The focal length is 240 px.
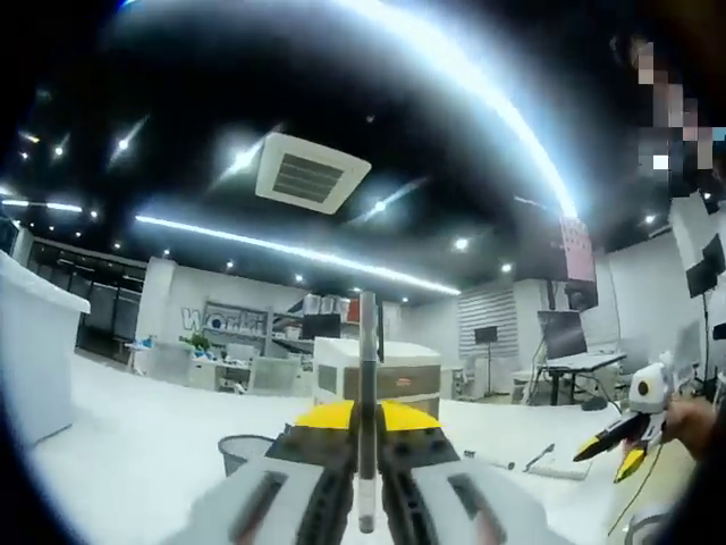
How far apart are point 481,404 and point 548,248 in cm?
72.9

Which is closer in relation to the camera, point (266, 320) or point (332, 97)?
point (332, 97)

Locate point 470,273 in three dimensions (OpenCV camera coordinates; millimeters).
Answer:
(2197, -349, 4789)

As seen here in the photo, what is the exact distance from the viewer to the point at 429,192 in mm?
2684

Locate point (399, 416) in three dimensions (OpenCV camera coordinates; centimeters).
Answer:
(1.4, 5.4, 9.1)

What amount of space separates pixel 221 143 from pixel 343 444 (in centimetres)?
279.3

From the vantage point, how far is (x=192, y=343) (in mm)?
2377

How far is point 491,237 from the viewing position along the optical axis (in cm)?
350.5

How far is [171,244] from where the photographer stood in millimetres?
3607

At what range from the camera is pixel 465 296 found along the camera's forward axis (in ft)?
18.081

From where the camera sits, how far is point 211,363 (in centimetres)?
211.3

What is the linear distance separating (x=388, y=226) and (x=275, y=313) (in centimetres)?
319.7

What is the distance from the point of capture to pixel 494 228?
3.257 meters

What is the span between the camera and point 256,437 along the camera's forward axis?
0.862 ft

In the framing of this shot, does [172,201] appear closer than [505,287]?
Yes

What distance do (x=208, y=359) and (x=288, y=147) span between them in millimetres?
2451

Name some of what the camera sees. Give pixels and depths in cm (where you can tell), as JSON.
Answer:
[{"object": "slim grey pen", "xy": [366, 386], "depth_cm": 11.2}, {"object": "mesh pen cup", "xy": [259, 451]}]

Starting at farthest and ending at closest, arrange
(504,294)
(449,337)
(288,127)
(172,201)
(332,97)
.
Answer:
1. (449,337)
2. (504,294)
3. (172,201)
4. (288,127)
5. (332,97)
